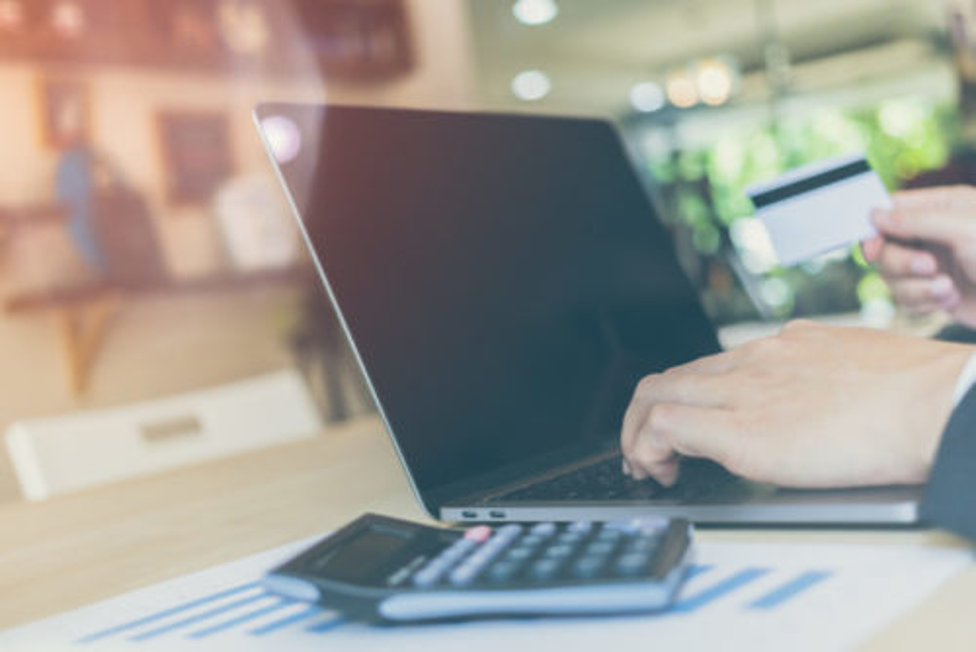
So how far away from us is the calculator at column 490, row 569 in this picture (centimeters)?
57.4cm
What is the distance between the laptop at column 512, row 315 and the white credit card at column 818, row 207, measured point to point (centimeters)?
20.7cm
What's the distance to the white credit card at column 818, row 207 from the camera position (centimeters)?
91.6cm
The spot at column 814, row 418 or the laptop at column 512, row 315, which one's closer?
The spot at column 814, row 418
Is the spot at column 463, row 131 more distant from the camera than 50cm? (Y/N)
Y
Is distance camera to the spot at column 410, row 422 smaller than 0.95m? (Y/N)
Y
